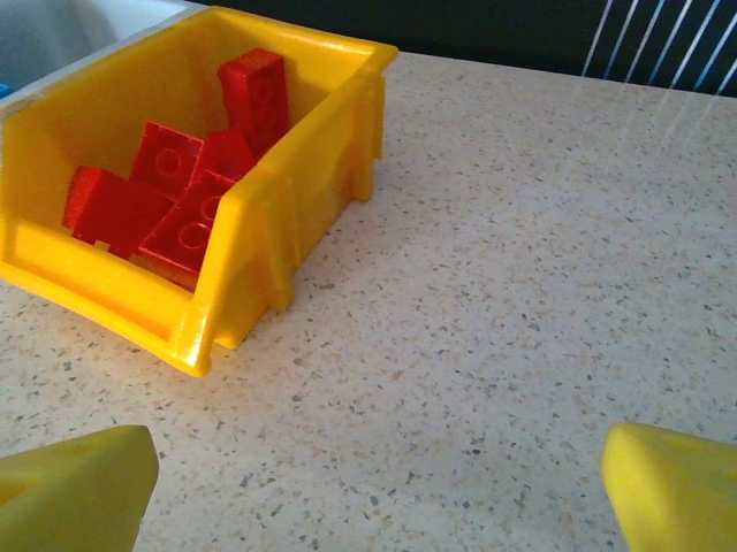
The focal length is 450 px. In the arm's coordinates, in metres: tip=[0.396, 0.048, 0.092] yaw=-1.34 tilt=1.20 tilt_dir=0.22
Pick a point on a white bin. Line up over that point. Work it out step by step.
White bin: pixel (69, 28)
Where the gripper would land: (368, 542)
Gap right in the picture: about -0.200 m
Gap up in the picture: about 0.285 m
Picture right, in the arm's axes = (cos(yaw), sin(yaw)) = (cos(-1.34), sin(-1.34)) = (0.229, -0.973)
Picture up, in the arm's axes = (-sin(yaw), cos(yaw)) = (0.973, 0.229)
Move = gap right * picture right + gap up * picture up = -0.200 * (0.229, -0.973) + 0.285 * (0.973, 0.229) = (0.232, 0.260) m
New position = tip + move = (0.396, 0.048) + (0.232, 0.260) = (0.628, 0.308) m
Distance to move = sqrt(0.232^2 + 0.260^2) = 0.348 m
Already lined up (within 0.02 m)? 0.348 >= 0.02, so no
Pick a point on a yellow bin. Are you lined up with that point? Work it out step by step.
Yellow bin: pixel (248, 230)
Where the gripper would land: (368, 542)
Gap right in the picture: about -0.044 m
Gap up in the picture: about 0.081 m
Picture right, in the arm's axes = (cos(yaw), sin(yaw)) = (cos(-1.34), sin(-1.34)) = (0.229, -0.973)
Picture up, in the arm's axes = (-sin(yaw), cos(yaw)) = (0.973, 0.229)
Move = gap right * picture right + gap up * picture up = -0.044 * (0.229, -0.973) + 0.081 * (0.973, 0.229) = (0.069, 0.061) m
New position = tip + move = (0.396, 0.048) + (0.069, 0.061) = (0.465, 0.109) m
Distance to move = sqrt(0.069^2 + 0.061^2) = 0.092 m
Lined up (within 0.02 m)? 0.092 >= 0.02, so no
